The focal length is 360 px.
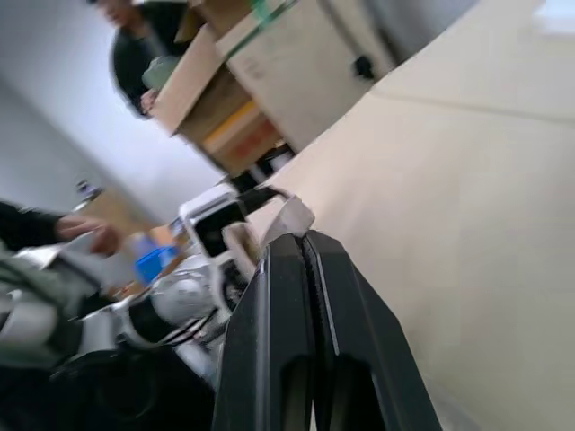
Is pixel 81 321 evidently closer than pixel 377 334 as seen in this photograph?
No

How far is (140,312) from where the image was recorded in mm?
378

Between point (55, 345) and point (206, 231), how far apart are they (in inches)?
8.09

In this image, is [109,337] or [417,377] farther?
[109,337]

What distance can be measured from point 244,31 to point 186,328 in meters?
0.81

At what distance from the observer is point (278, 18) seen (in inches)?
36.51

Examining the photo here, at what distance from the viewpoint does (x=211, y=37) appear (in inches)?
37.62

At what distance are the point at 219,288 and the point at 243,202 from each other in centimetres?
7.3

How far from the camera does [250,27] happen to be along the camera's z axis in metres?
0.92

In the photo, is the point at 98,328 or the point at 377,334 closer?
the point at 377,334

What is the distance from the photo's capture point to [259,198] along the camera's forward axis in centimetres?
29.9

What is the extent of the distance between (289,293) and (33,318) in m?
0.36

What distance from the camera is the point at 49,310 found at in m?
0.35

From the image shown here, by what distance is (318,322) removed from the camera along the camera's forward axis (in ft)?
0.21

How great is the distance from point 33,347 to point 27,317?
29 mm

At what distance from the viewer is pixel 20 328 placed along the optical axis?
0.32m

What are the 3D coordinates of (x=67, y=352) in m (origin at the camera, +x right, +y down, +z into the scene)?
(-0.214, 0.137, 0.348)

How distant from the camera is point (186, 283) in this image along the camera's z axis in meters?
0.37

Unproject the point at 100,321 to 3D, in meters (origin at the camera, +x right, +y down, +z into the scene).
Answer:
(-0.199, 0.115, 0.383)

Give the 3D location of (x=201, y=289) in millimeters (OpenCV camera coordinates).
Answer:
(-83, 76, 362)

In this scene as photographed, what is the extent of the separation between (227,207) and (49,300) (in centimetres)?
23.6
